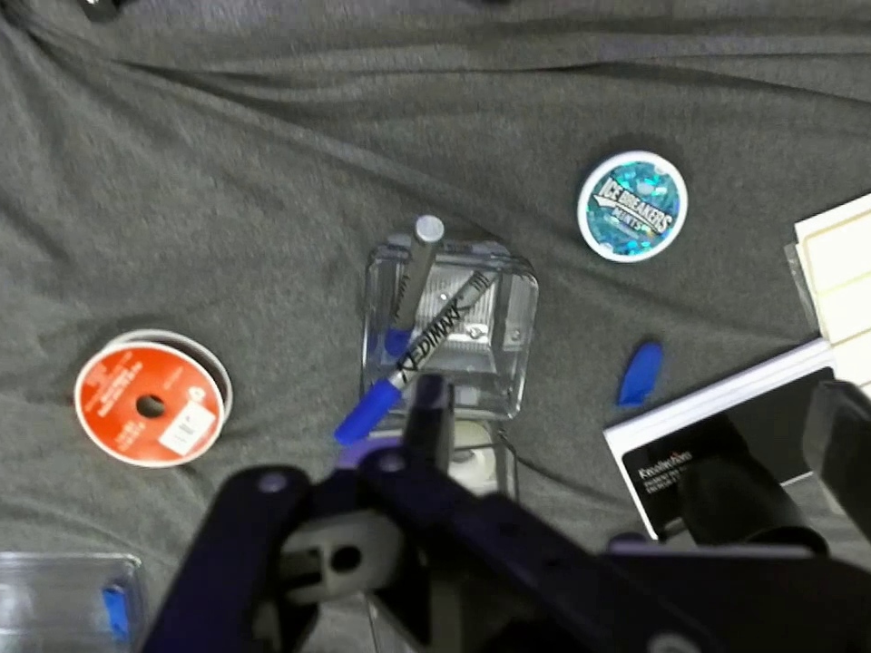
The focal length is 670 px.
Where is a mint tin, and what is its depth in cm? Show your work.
Pixel: (632, 207)
Opposite edges: (632, 151), (632, 262)
Apparent size = 262 − 151 = 111 px
True size ≈ 7.8 cm
Distance = focal length × true size ÷ apparent size = 670 × 7.8 ÷ 111 = 47.1 cm
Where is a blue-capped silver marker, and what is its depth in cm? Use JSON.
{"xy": [439, 336], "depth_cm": 41.9}
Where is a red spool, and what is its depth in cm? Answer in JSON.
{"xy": [149, 406], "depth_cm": 48.1}
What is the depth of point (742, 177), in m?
0.48
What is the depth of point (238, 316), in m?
0.49
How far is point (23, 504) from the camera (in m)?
0.53
